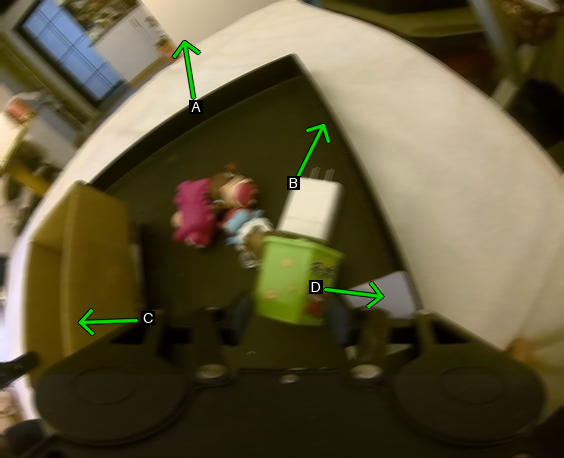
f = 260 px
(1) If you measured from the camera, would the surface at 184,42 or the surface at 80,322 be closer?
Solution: The surface at 80,322 is nearer.
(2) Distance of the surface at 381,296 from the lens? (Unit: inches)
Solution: About 5.0 inches.
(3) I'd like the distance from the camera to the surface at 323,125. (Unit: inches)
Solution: Maybe 9.2 inches.
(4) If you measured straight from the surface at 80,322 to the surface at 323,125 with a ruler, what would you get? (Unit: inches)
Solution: My estimate is 10.7 inches.
